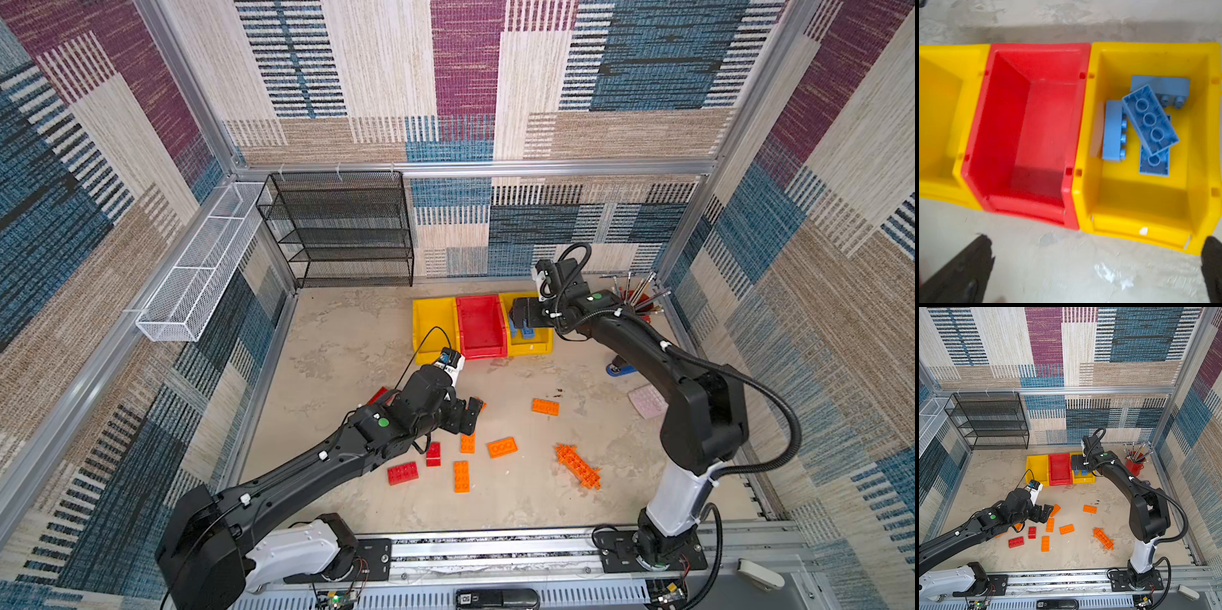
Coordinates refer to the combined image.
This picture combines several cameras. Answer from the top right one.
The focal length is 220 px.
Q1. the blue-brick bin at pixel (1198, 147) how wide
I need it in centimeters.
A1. That'd be about 11.8 centimeters.

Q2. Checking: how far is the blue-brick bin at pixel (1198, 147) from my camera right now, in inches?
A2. The blue-brick bin at pixel (1198, 147) sits about 8.0 inches away.

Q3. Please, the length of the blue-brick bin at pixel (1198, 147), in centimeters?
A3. Maybe 18.0 centimeters.

